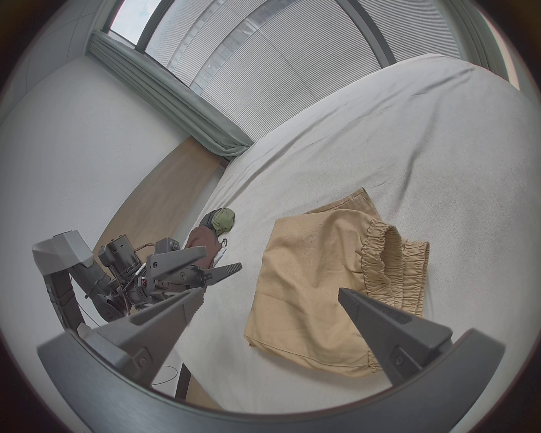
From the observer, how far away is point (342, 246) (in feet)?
0.635

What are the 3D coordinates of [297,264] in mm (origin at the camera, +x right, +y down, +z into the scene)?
(43, 75, 223)

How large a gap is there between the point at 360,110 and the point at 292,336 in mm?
645

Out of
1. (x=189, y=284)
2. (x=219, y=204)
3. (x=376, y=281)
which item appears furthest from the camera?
(x=219, y=204)

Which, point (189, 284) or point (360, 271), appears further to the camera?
point (189, 284)

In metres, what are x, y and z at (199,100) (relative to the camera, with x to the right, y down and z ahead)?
(-0.594, -0.972, 0.946)

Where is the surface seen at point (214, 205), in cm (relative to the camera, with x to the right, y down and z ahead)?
(-33.1, -6.6, 83.9)

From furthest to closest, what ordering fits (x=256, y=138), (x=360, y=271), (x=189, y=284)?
(x=256, y=138) > (x=189, y=284) > (x=360, y=271)

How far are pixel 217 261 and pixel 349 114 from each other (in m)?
0.711

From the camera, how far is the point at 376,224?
141 mm

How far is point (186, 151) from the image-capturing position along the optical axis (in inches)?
43.48

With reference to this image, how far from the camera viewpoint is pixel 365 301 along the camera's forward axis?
0.064 m

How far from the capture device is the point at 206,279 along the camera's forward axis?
0.220 meters

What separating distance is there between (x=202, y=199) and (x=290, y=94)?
1115 mm

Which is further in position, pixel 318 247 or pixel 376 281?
pixel 318 247

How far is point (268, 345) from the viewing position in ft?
0.491

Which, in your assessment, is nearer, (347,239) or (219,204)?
(347,239)

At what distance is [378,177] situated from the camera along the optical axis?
9.09 inches

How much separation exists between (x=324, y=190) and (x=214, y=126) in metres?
1.246

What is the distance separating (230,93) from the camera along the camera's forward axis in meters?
0.986

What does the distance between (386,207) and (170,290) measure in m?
0.333

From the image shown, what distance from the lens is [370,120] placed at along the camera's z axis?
1.090ft

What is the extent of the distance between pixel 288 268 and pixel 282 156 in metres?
0.493
